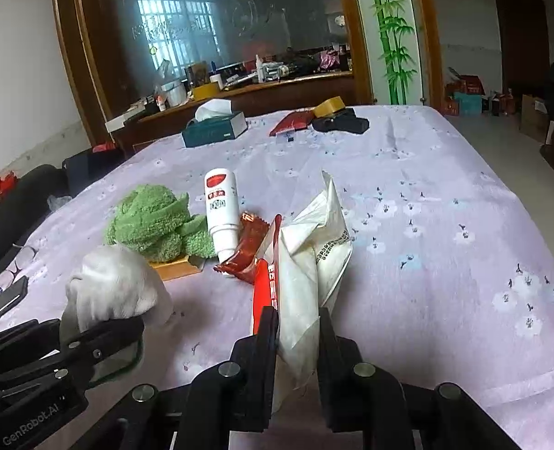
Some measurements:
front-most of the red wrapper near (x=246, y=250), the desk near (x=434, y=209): The red wrapper.
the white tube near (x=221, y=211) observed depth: 23.9 cm.
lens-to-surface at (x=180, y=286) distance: 24.5 cm.
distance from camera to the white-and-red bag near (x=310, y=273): 11.7 cm.
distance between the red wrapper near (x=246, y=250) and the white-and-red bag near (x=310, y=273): 10.4 cm.
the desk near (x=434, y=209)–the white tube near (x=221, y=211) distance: 20.5 cm.
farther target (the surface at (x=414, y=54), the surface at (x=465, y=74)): The surface at (x=465, y=74).
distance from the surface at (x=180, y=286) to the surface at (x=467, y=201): 29.6 cm.
